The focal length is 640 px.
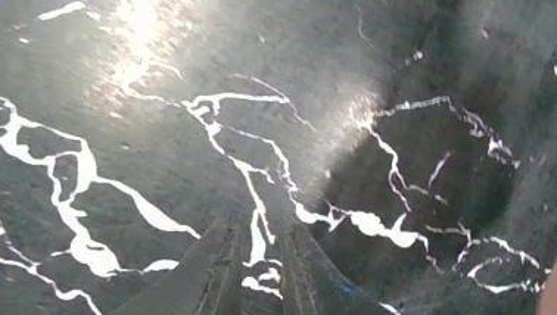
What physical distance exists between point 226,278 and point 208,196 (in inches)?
5.98

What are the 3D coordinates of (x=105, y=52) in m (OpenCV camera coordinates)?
(-0.069, -0.042, 0.251)

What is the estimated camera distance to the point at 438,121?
0.27m

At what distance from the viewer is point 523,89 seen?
0.900ft

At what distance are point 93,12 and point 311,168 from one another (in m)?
0.11

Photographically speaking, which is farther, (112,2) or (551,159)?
(551,159)

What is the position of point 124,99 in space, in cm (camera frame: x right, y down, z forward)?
(-6.1, -2.3, 25.2)

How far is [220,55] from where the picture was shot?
0.26 metres

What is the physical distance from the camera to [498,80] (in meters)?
0.27

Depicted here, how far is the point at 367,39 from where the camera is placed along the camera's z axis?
265 mm

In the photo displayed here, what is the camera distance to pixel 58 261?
249mm

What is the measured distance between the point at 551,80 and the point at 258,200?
5.39 inches

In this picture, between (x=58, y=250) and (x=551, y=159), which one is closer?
(x=58, y=250)

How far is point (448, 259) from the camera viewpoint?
27.0cm

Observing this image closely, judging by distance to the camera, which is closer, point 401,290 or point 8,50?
point 8,50

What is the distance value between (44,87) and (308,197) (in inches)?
4.48

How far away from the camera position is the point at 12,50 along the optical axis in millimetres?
246

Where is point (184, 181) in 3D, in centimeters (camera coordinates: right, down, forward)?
(-3.8, 1.0, 25.5)

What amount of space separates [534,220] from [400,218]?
60 millimetres

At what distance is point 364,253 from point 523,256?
7.0cm

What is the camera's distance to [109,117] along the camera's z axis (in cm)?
25.1
